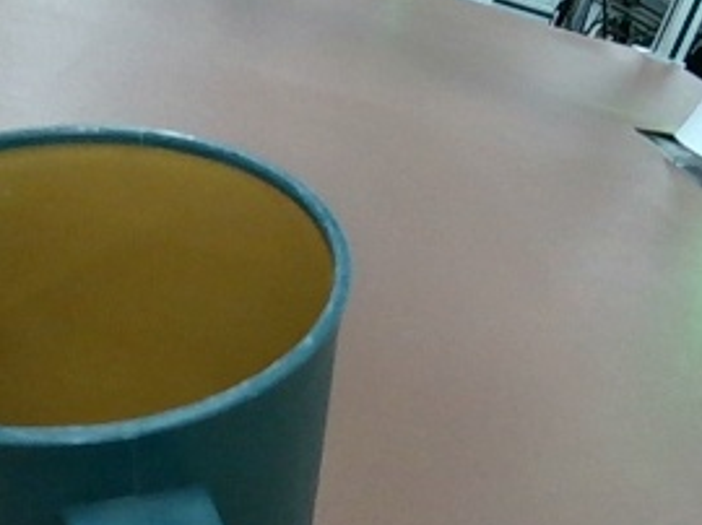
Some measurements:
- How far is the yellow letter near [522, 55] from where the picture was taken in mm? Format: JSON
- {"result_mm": null}
